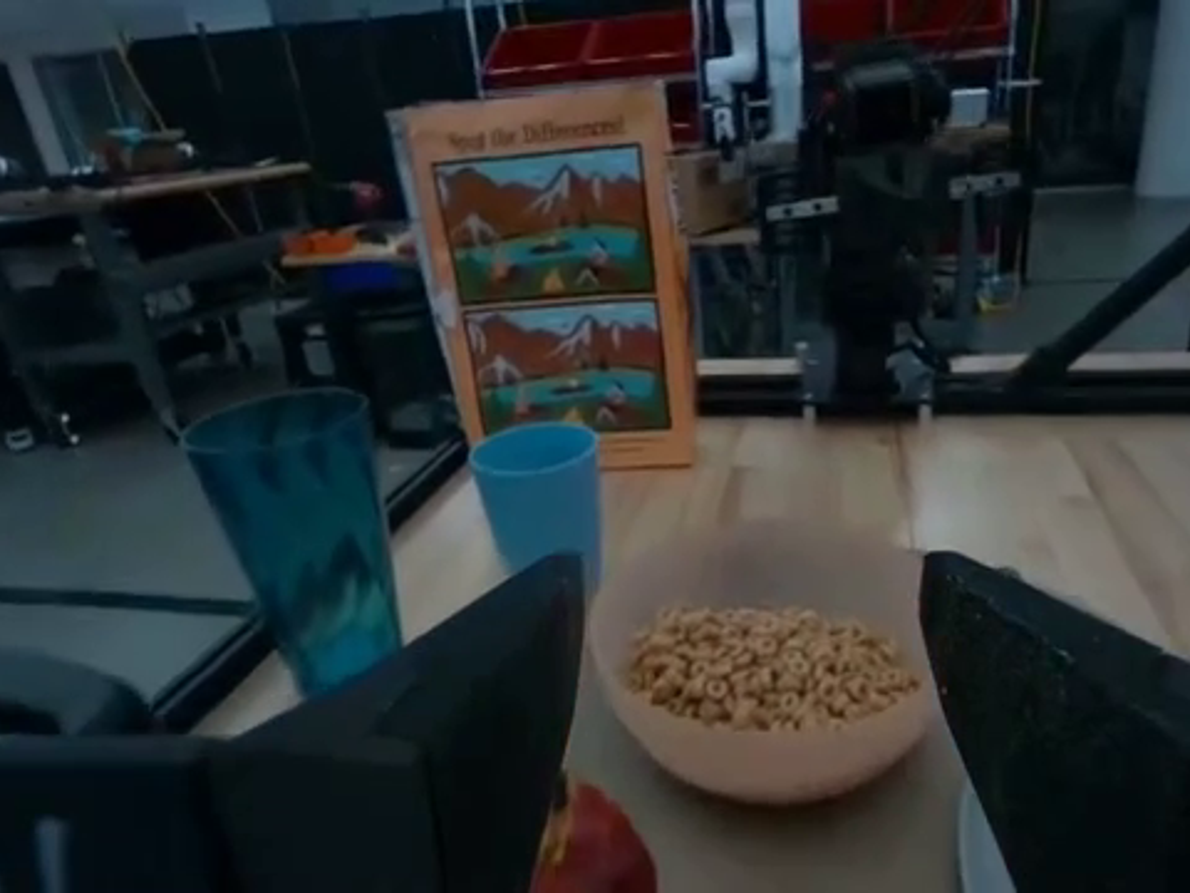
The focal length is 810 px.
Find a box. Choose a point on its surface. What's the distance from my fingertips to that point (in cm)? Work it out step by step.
Where the fingertips would meet: pixel (769, 593), depth ≈ 11.0 cm
Box: pixel (554, 244), depth ≈ 65.9 cm
Forward = object depth − fingertip depth = 65.9 − 11.0 = 54.9 cm
Right of the fingertips ≈ -12.6 cm
Down from the fingertips ≈ -19.1 cm
Distance = √(forward² + right² + down²) = √(54.9² + (-12.6)² + (-19.1)²) = 59.5 cm
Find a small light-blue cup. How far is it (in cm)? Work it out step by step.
Pixel: (554, 479)
Edge pixels: (486, 511), (597, 507)
Size in pixels = √((597 − 486)² + (511 − 507)²) = 111 px
True size ≈ 6.7 cm
Distance from the camera = focal length × true size ÷ size in pixels = 810 × 6.7 ÷ 111 = 48.9 cm
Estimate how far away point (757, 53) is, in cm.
263.3
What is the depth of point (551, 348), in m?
0.689
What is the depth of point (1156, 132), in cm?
481.5
